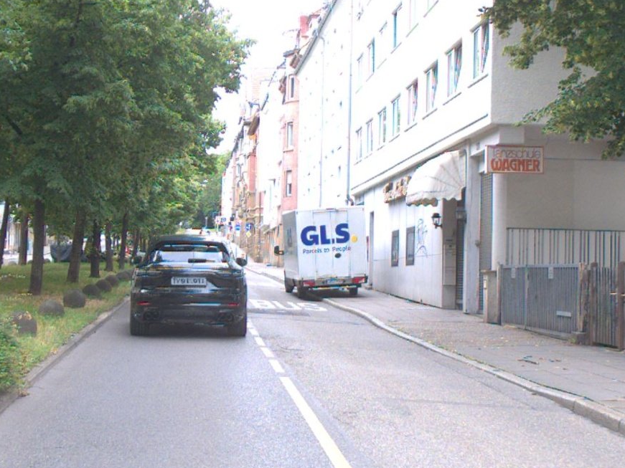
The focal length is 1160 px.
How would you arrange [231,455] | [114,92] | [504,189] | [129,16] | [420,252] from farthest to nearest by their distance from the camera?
[420,252]
[504,189]
[114,92]
[129,16]
[231,455]

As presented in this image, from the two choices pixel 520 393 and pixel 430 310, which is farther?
pixel 430 310

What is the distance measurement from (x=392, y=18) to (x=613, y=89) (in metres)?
20.3

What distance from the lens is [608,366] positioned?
16.3 m

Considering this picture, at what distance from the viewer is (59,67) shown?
77.1ft

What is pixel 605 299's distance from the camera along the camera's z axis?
768 inches

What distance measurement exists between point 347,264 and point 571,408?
24340 millimetres

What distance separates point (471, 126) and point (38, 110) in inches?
399

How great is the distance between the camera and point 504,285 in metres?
25.7

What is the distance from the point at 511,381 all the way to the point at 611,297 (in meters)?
4.92

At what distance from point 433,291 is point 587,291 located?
11.6 meters

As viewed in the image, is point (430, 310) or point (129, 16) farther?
point (430, 310)

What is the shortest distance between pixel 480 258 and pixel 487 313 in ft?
6.77

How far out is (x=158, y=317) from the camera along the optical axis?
18271mm

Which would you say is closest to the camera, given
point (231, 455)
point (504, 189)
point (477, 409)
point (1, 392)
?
point (231, 455)

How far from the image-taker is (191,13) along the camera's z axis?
28.8m

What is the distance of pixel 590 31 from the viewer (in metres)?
18.4

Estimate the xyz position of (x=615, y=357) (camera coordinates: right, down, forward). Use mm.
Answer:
(4602, 1795, 18060)

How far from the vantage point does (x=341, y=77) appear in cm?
5565

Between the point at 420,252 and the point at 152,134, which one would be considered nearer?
the point at 152,134

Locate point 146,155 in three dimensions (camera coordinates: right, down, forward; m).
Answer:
(-4.29, -1.94, 29.81)

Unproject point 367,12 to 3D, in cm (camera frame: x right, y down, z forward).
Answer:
(209, -809, 4457)

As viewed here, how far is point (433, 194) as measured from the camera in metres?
28.1
